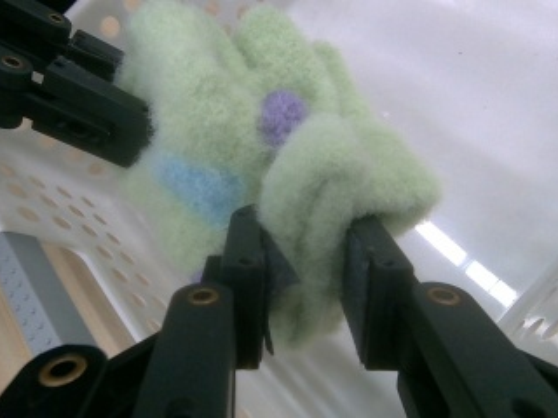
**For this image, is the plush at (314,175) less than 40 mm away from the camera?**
no

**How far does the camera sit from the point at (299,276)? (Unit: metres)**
Maybe 0.089 m.

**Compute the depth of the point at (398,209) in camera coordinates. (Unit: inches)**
The camera is 3.7 in from the point at (398,209).

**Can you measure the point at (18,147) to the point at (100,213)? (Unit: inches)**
Somewhere around 2.0 in.

